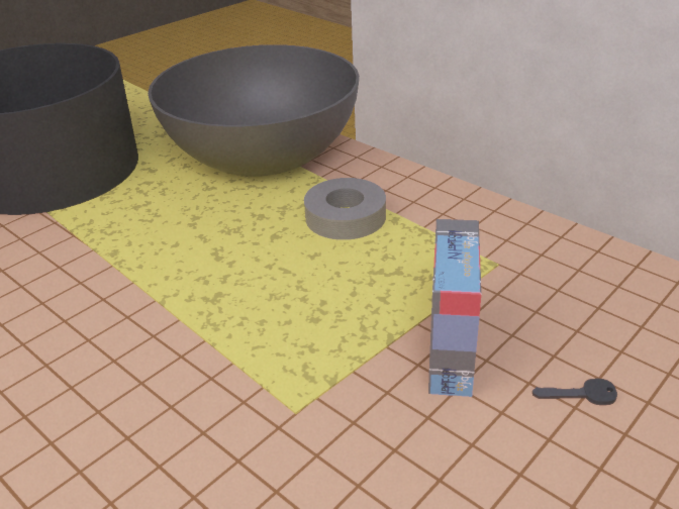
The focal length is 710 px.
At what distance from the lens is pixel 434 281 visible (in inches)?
15.63

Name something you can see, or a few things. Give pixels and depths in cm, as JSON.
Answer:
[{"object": "key", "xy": [588, 391], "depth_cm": 42.9}, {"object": "bowl", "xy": [256, 100], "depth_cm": 74.6}, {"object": "box", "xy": [455, 307], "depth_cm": 39.5}]

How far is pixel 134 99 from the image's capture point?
2.718 ft

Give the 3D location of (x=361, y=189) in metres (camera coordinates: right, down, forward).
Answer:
(0.019, -0.055, 0.603)

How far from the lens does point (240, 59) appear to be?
73.7 cm

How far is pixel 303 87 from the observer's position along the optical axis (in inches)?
29.02

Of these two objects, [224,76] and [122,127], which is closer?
[122,127]

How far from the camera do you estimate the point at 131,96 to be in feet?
2.743

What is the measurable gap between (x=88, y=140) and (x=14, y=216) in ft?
0.312

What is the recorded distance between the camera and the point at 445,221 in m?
0.446

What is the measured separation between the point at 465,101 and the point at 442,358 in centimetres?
66.0

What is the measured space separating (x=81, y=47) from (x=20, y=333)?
12.94 inches

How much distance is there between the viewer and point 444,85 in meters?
1.018

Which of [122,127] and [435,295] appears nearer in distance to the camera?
[435,295]

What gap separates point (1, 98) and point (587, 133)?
0.676 metres

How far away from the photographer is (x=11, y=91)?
0.720m

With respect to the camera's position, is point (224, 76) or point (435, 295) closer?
point (435, 295)

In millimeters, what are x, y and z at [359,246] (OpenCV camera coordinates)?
(16, -6, 567)
